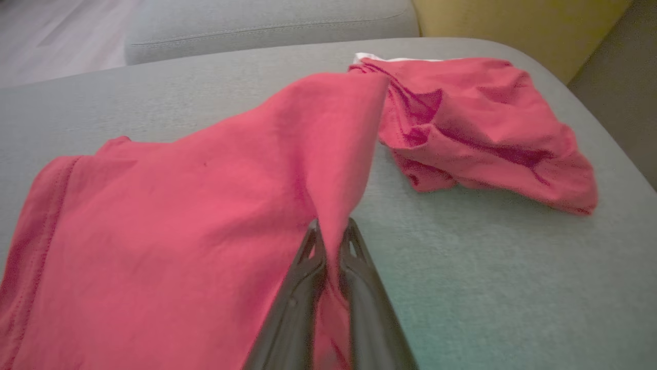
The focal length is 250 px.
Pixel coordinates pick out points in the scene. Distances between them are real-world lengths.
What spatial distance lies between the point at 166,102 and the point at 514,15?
50.1 centimetres

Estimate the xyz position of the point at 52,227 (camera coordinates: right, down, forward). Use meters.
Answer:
(-0.166, 0.014, 0.143)

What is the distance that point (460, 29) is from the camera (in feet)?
1.326

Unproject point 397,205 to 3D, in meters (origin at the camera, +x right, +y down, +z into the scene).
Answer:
(0.048, 0.001, 0.178)

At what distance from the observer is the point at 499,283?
154 mm

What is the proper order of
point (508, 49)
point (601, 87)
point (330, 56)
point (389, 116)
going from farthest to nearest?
point (601, 87) → point (508, 49) → point (330, 56) → point (389, 116)

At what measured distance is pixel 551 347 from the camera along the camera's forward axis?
0.451ft

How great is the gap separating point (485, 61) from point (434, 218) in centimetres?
15.3

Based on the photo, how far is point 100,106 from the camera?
0.245m

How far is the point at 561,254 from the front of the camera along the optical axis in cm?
16.3

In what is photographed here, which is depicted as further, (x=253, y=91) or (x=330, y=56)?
(x=330, y=56)

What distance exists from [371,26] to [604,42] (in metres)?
0.424

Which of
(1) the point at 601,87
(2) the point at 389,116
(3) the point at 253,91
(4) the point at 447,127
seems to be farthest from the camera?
(1) the point at 601,87

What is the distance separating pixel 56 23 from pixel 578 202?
228.4cm

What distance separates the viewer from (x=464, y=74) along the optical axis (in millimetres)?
203

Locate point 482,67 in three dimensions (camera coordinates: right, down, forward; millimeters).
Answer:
(130, -117, 210)

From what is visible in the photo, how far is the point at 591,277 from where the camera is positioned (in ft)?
0.512

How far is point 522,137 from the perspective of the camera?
14.4 cm

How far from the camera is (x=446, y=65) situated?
215 millimetres

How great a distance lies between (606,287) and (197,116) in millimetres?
336

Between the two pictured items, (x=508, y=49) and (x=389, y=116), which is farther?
(x=508, y=49)

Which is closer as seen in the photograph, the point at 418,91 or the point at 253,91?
the point at 418,91

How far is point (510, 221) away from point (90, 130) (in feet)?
1.177
